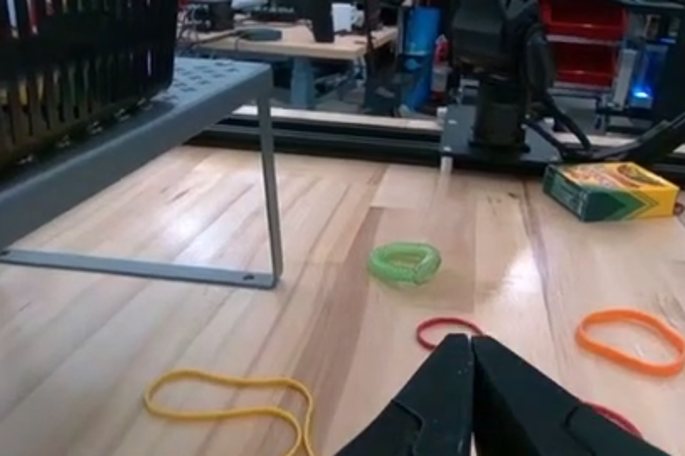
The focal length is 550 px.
Give me the range from the camera to the Crayola box seen at 610,190.
47.3 cm.
How long is the Crayola box seen at 610,190 physically?
11.2 cm.
